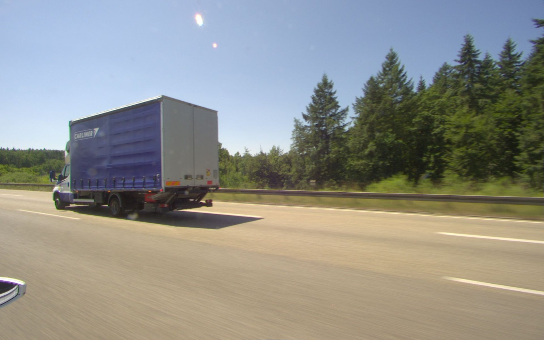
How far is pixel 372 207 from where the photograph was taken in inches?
519

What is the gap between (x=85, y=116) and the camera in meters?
11.5

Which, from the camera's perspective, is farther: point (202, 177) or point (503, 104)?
point (503, 104)

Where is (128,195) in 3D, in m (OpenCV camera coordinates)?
(-5.40, 0.74, 10.47)

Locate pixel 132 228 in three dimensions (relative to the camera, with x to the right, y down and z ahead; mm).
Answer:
(-4000, 1469, 7936)

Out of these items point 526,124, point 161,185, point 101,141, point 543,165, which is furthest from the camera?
point 526,124

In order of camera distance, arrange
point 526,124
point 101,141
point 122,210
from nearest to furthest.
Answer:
point 101,141 → point 122,210 → point 526,124

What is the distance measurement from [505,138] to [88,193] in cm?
5572

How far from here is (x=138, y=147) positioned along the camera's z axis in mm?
9616

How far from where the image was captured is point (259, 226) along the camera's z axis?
8.32m

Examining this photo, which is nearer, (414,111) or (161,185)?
(161,185)

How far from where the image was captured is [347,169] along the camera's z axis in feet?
199

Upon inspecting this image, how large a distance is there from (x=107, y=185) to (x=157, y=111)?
380 cm

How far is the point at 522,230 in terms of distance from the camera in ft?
26.2

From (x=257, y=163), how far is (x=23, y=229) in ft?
186

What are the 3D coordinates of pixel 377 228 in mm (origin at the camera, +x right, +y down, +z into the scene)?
(3094, 1510, 8157)

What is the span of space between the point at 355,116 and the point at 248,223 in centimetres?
4452

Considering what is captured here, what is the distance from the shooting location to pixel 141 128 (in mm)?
9493

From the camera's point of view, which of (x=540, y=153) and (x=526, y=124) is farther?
(x=526, y=124)

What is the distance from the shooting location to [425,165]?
1884 inches

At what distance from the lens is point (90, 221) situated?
908 cm

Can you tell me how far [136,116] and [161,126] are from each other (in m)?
1.44

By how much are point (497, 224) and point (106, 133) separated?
14200mm
